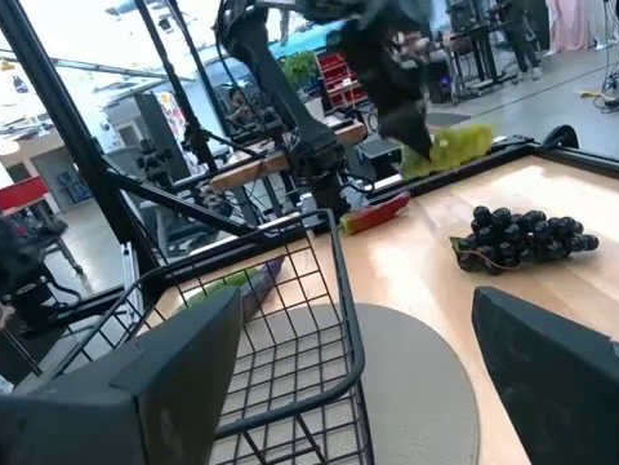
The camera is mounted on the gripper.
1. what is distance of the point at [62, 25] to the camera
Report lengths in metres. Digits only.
3.913
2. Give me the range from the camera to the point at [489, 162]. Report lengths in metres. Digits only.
0.765
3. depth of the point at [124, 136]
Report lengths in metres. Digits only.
3.480
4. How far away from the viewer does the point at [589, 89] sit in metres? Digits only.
4.274
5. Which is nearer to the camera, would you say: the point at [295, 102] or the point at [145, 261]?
point at [295, 102]
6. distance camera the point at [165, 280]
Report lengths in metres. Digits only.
0.827
